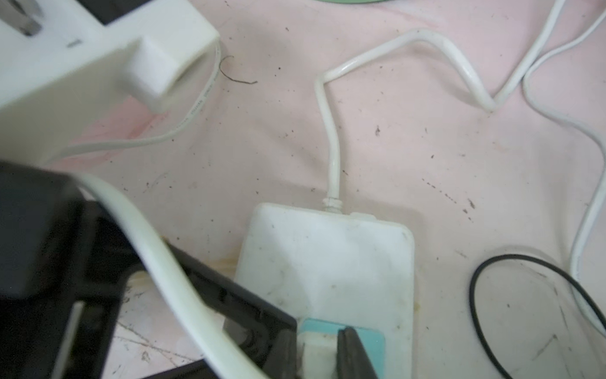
Relative to the camera, the white plug located at column 313, row 374 sits at a depth of 7.8 cm.
The extra depth of the spot at pixel column 240, row 80 over the spot at pixel column 344, row 285 is 5.9 cm.
The camera's distance to the white power strip located at column 329, row 266 comes out to 14.4 cm.
